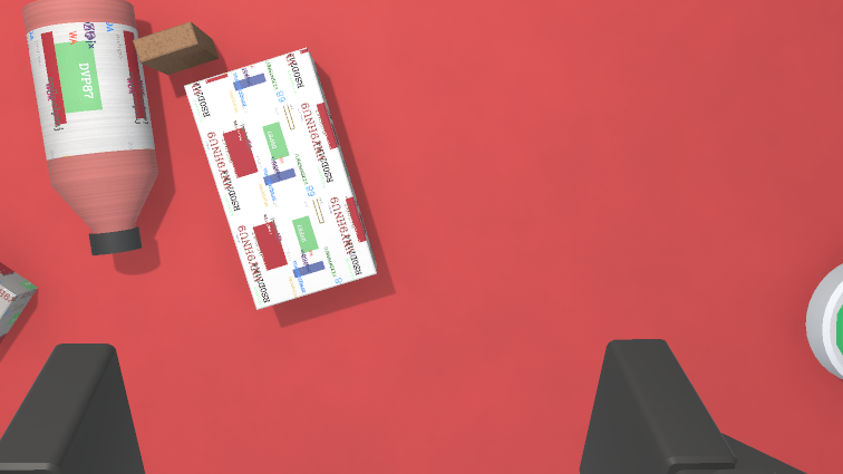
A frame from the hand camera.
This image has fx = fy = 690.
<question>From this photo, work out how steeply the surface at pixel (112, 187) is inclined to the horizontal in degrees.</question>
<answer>41°</answer>
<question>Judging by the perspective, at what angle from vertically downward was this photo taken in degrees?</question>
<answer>7°</answer>
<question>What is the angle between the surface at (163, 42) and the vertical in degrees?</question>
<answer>90°</answer>
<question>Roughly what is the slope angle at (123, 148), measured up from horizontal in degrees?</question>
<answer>43°</answer>
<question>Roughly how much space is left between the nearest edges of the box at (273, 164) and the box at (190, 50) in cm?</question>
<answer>2 centimetres</answer>
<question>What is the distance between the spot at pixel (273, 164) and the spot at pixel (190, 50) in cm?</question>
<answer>8 centimetres</answer>
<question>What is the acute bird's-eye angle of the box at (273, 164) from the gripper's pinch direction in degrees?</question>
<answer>73°</answer>
